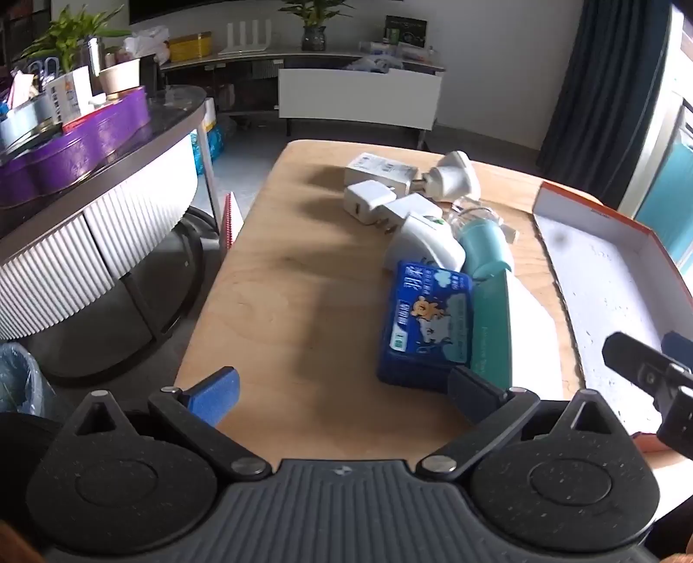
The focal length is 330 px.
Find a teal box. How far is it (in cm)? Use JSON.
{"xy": [492, 333], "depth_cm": 17.6}
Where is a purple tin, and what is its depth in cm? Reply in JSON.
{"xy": [87, 143], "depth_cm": 25.0}
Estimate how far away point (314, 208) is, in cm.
32.5
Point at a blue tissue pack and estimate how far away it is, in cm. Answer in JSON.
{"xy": [426, 320], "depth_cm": 19.9}
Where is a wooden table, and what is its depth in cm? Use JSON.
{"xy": [277, 303], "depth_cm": 24.0}
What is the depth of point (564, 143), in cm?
113.1
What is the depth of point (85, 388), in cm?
50.9
